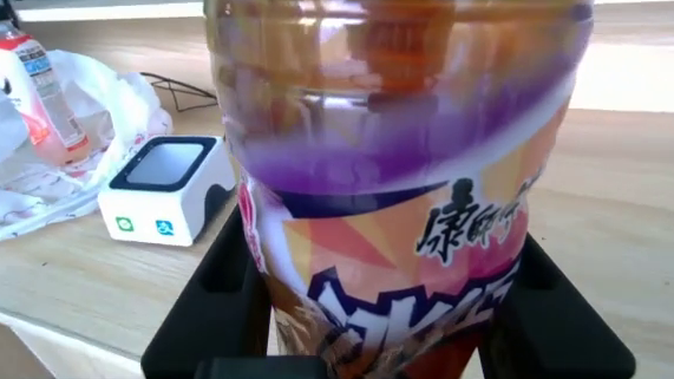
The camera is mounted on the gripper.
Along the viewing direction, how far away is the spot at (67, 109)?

From the look of it, the spot at (67, 109) is 21.4 inches from the camera.

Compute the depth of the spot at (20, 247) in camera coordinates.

In this image, the depth of the spot at (20, 247) is roughly 16.5 inches.

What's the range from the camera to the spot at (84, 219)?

The spot at (84, 219) lies at roughly 17.5 inches from the camera.

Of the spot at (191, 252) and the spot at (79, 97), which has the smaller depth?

When the spot at (191, 252) and the spot at (79, 97) are compared by distance to the camera, the closer is the spot at (191, 252).

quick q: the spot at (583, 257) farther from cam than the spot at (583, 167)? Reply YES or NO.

NO

